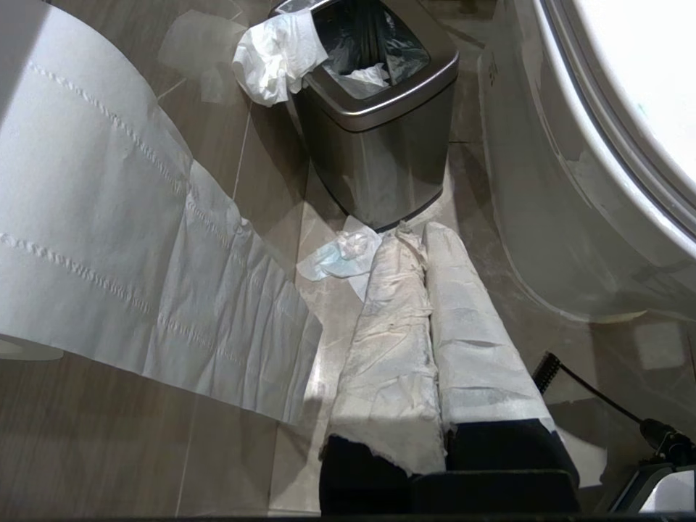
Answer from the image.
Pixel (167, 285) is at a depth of 19.6 cm.
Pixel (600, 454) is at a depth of 62.9 cm.
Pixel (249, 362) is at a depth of 29.8 cm.
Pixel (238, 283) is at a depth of 26.3 cm.
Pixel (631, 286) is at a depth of 44.5 cm.
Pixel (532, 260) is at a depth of 68.6 cm.
